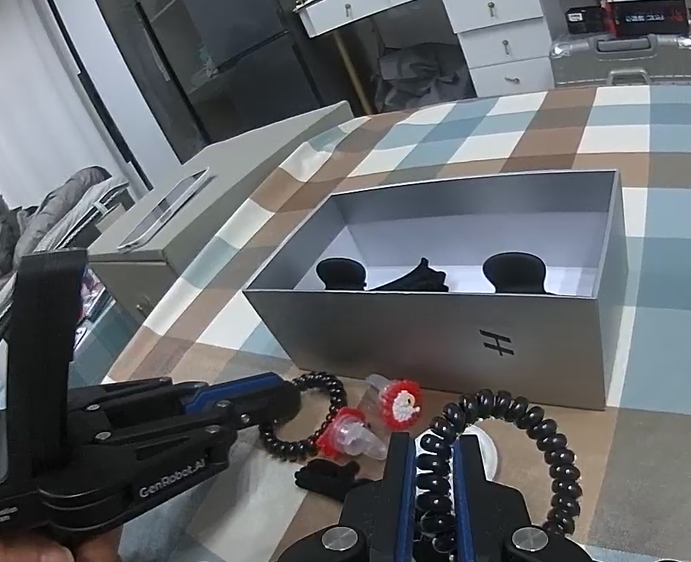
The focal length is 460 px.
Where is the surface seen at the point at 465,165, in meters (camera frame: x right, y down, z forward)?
(0.109, -0.110, 0.414)

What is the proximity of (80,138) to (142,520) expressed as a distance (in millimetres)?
3458

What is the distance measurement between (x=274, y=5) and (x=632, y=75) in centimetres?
144.7

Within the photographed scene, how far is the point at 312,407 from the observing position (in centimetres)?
25.1

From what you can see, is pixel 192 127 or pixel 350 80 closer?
pixel 350 80

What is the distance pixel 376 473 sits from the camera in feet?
0.65

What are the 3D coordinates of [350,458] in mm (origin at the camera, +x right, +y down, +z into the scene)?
(0, 84, 209)

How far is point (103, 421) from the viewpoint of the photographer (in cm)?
19.4

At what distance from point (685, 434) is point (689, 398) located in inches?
0.75

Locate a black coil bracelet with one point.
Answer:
[560,461]

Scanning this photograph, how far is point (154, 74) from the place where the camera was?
2.44 m

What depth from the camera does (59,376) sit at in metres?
0.15

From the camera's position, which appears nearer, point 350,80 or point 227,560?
point 227,560

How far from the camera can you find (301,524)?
19.3cm

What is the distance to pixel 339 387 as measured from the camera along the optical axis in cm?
24.6

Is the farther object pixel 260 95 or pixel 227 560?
pixel 260 95

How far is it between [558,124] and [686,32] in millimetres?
998

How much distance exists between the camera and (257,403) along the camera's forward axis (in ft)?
0.75
